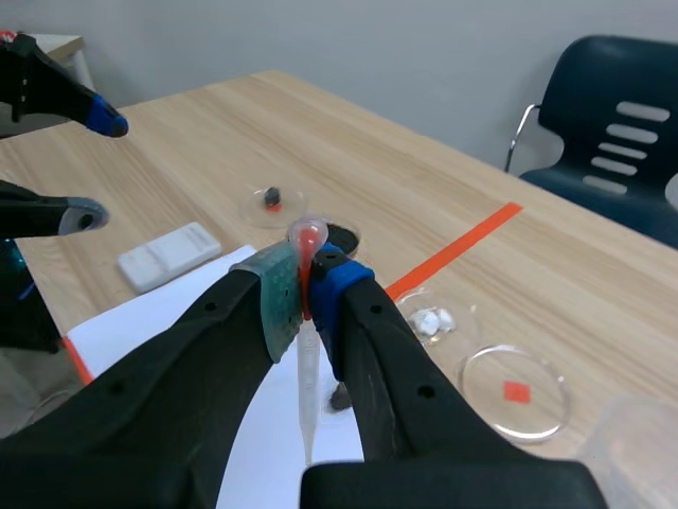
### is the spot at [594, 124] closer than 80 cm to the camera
Nope.

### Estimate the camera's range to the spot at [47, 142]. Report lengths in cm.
68.7

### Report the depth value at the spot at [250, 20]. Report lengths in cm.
120.2

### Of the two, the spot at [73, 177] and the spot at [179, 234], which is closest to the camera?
spot at [179, 234]

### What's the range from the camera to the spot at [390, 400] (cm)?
6.6

